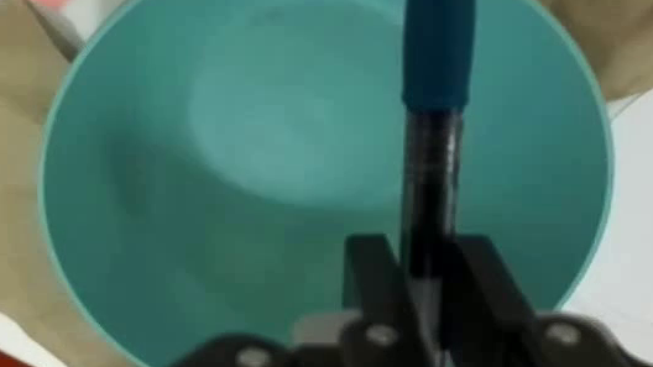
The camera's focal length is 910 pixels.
the depth at the pen at (437,47)? (Unit: millimetres) No need to be exact. Format: JSON
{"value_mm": 150}
What's the straight distance from the blue bowl at (245,109) over to the pen at (437,47)? (Unit: millimetres) No need to be exact. Format: JSON
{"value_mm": 179}
So how far is point (261,347) from point (327,281)? (Unit: millimetres) No need to be exact. Format: JSON
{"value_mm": 229}
please estimate depth for point (261,347)
(Unit: millimetres) No need to be exact. Format: JSON
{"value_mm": 121}
Please tell me the depth of the blue bowl at (245,109) as seen from the camera. (Unit: millimetres) No need to be exact. Format: JSON
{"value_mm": 322}
Is point (327,281) less than 750 mm from the camera? Format: JSON
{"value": true}
Is point (233,361) or point (50,272) the nearer one? Format: JSON
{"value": "point (233,361)"}
Estimate the camera's range to point (473,202). (Unit: millimetres) No need to be exact. Format: JSON
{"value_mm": 326}
